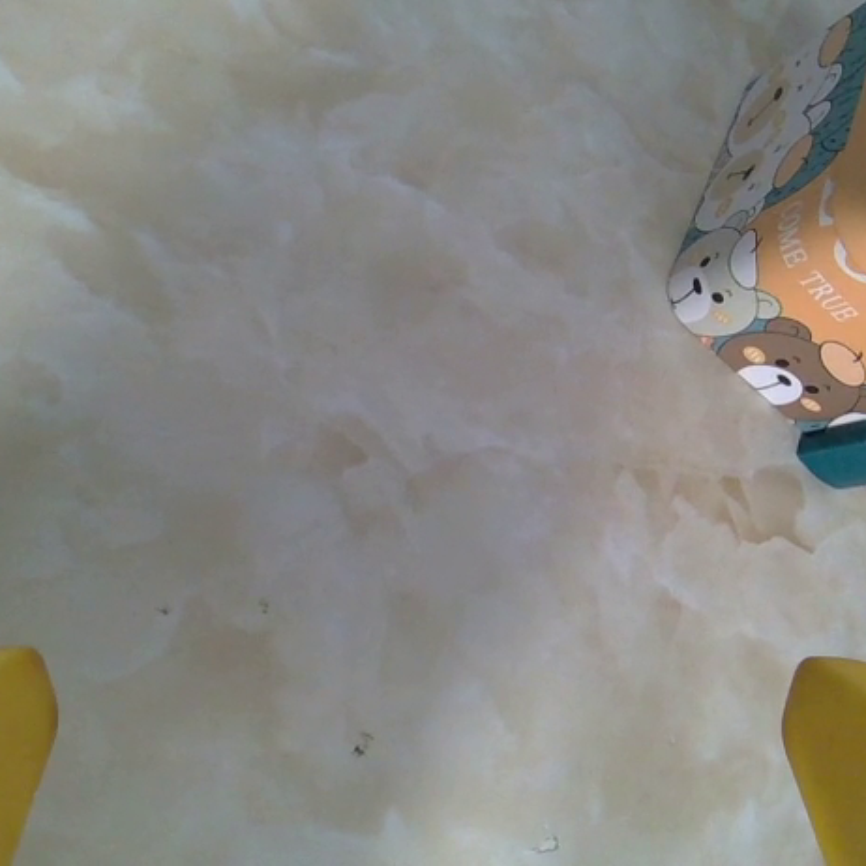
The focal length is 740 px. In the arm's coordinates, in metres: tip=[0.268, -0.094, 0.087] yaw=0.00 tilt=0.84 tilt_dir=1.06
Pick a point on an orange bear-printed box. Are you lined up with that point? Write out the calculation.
Orange bear-printed box: at (848, 270)
Where the gripper would land, going straight down: (249, 659)
Offset right in the picture ≈ 0.134 m
Offset up in the picture ≈ 0.096 m
Picture right, in the arm's axes = (cos(yaw), sin(yaw)) = (cos(0.00), sin(0.00)) = (1.000, 0.000)
Picture up, in the arm's axes = (-sin(yaw), cos(yaw)) = (0.000, 1.000)
Move = offset right × picture right + offset up × picture up = 0.134 × (1.000, 0.000) + 0.096 × (0.000, 1.000) = (0.134, 0.096) m
New position = tip + move = (0.268, -0.094) + (0.134, 0.096) = (0.402, 0.002) m
Length of the move = √(0.134² + 0.096²) = 0.165 m
Lined up (within 0.02 m)? 0.165 ≥ 0.02, so no
